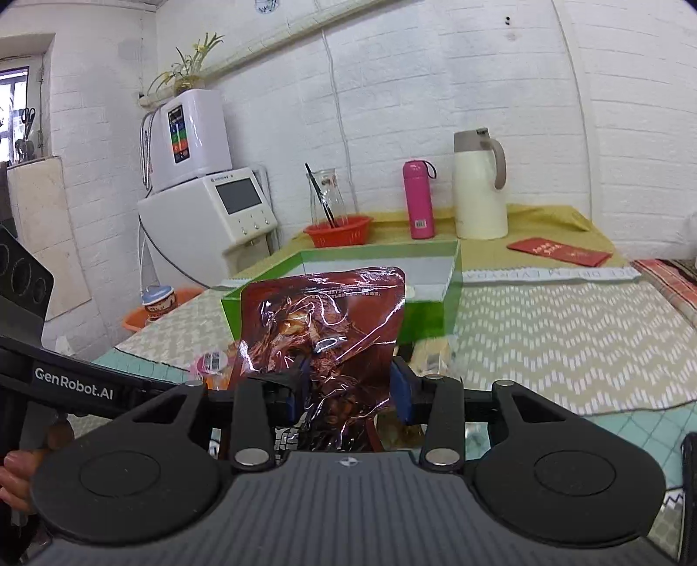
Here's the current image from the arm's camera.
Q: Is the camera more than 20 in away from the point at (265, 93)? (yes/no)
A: yes
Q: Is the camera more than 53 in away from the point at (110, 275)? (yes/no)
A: no
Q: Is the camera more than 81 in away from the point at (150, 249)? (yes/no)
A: no
